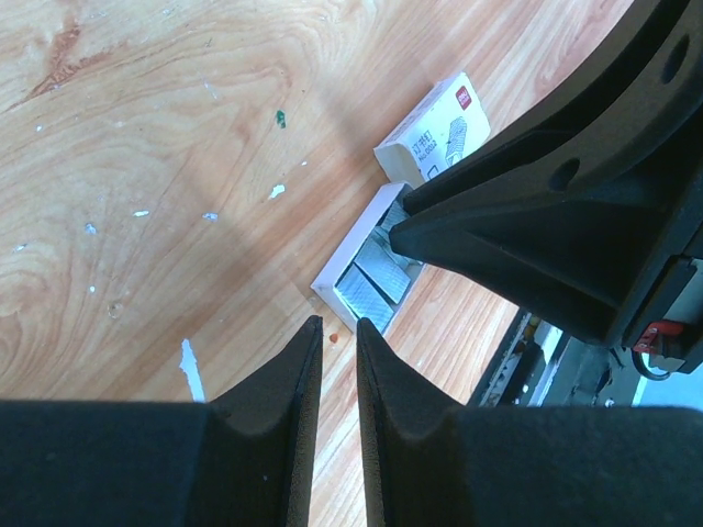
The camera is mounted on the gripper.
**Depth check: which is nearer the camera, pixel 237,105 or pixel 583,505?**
pixel 583,505

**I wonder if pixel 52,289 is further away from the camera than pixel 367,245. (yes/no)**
no

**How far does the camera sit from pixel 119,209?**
~13.1 centimetres

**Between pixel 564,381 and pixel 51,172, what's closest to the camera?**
pixel 51,172

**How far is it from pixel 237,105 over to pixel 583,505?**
~15.1 centimetres

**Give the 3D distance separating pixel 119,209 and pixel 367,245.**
~8.3 centimetres

